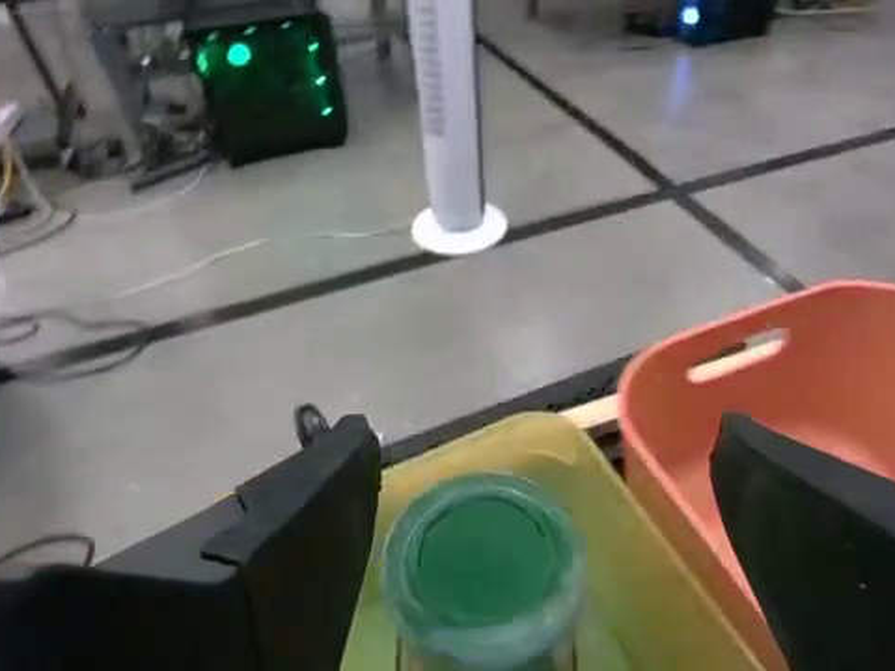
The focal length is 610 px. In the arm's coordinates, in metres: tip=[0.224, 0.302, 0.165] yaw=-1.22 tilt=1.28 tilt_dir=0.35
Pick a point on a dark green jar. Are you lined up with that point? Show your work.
Dark green jar: at (483, 558)
Spot straight below the gripper: (537, 557)
Error right in the picture: about -0.011 m
Error up in the picture: about 0.001 m
Picture right, in the arm's axes = (cos(yaw), sin(yaw)) = (cos(-1.22), sin(-1.22)) = (0.344, -0.939)
Picture up, in the arm's axes = (-sin(yaw), cos(yaw)) = (0.939, 0.344)
Move = error right * picture right + error up * picture up = -0.011 * (0.344, -0.939) + 0.001 * (0.939, 0.344) = (-0.003, 0.011) m
Goal = tip + move = (0.224, 0.302) + (-0.003, 0.011) = (0.221, 0.313) m
Length of the move = sqrt((-0.003)^2 + 0.011^2) = 0.011 m
Lined up (within 0.02 m)? 0.011 < 0.02, so yes
